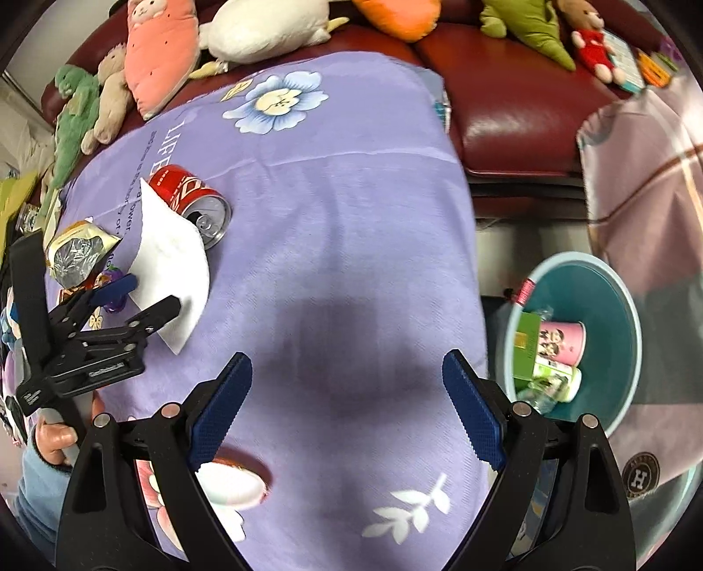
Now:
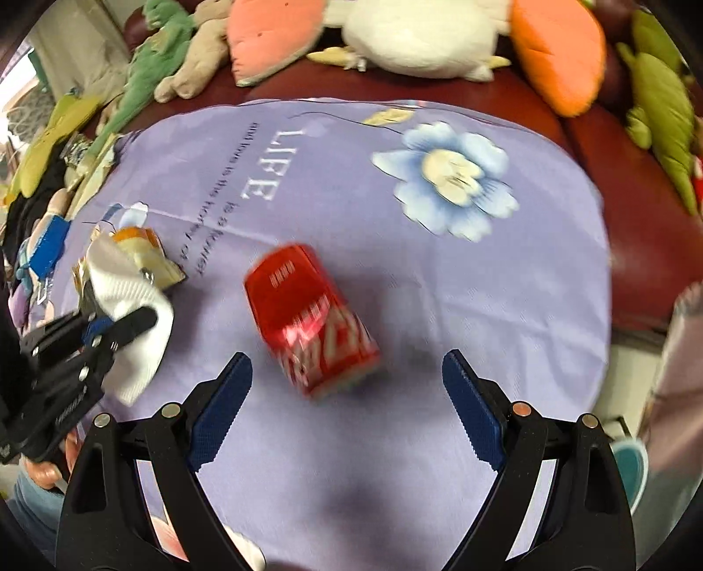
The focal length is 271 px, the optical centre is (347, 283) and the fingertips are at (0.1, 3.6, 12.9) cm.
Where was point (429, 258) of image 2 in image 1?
[258, 148]
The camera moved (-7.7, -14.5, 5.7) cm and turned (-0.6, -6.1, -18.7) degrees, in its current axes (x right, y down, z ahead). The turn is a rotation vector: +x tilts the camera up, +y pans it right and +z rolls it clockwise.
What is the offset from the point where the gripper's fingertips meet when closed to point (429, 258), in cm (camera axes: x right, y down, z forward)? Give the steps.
In image 1: (258, 148)
Lens distortion: too large to triangulate
Estimated depth ≈ 19.8 cm
Right of the camera ≈ 6.2 cm
Down from the camera ≈ -1.9 cm
Offset = (right, down, depth) − fingertips = (6.2, -1.9, 19.8) − (0.1, 3.6, 12.9) = (6.1, -5.5, 6.9) cm
Would the fingertips close on that exact spot? no
